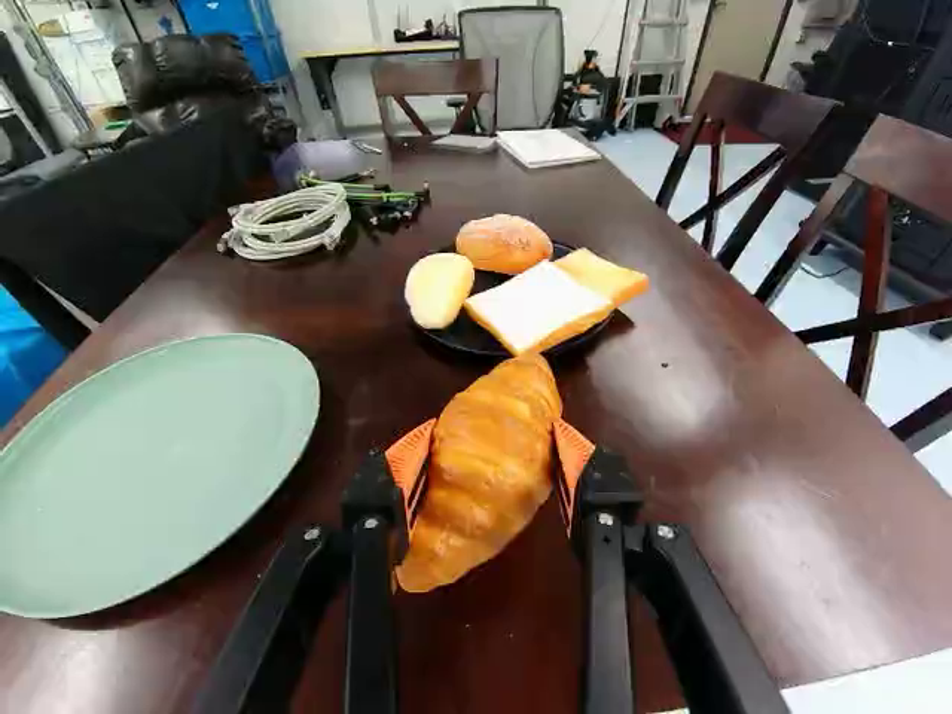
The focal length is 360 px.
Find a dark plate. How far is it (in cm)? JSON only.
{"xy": [464, 335], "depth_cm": 37.4}
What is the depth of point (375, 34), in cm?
301.4
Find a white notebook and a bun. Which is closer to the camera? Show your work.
White notebook: at (537, 148), depth ≈ 85.2 cm
Bun: at (500, 244), depth ≈ 41.3 cm
Compare the depths: 41.3 < 85.2
Closer to the camera: bun
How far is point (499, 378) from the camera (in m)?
0.191
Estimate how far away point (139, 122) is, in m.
2.010
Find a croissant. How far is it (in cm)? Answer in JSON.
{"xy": [487, 479], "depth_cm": 15.2}
